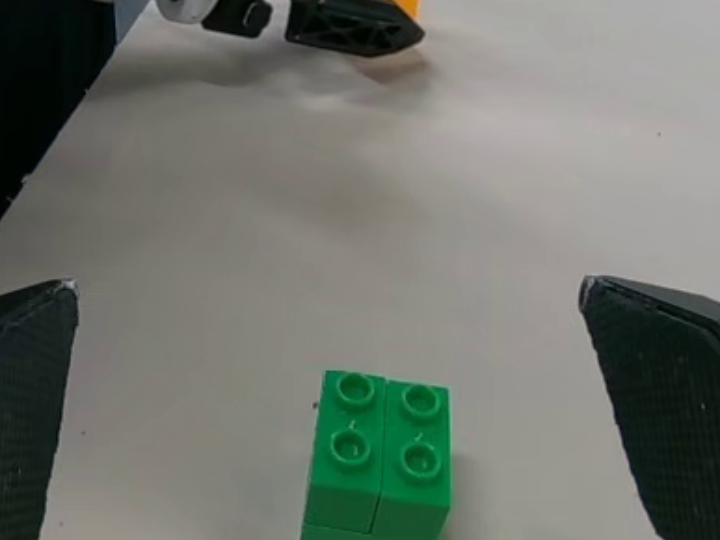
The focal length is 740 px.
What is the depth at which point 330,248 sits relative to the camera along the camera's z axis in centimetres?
25.9

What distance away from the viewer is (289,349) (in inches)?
8.84

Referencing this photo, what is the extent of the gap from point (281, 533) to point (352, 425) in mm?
41

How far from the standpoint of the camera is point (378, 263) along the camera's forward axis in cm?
25.6

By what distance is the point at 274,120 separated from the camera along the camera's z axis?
1.034ft

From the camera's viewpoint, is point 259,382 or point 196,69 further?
point 196,69

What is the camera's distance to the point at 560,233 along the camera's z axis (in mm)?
281

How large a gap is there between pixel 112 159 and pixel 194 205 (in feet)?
0.147

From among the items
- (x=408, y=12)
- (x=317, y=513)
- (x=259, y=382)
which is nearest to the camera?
(x=317, y=513)

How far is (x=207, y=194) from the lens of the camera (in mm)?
273

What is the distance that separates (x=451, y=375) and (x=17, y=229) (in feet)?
0.510

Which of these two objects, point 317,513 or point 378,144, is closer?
point 317,513

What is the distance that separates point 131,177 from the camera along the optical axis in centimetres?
27.4

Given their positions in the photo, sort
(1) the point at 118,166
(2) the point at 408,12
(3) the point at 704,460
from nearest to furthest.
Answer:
1. (3) the point at 704,460
2. (1) the point at 118,166
3. (2) the point at 408,12

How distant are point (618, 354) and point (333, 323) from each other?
0.143m

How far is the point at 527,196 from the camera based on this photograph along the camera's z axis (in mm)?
296

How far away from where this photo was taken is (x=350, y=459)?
164mm

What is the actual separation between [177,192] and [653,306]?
21.0 cm

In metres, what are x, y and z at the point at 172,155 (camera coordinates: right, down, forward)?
(-0.076, -0.046, 0.287)

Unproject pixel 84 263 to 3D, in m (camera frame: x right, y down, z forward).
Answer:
(-0.093, -0.002, 0.240)

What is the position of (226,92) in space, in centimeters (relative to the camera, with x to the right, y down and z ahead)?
(-6.1, -8.1, 32.6)

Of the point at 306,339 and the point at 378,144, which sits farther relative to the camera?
the point at 378,144

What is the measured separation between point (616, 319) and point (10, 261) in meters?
0.205
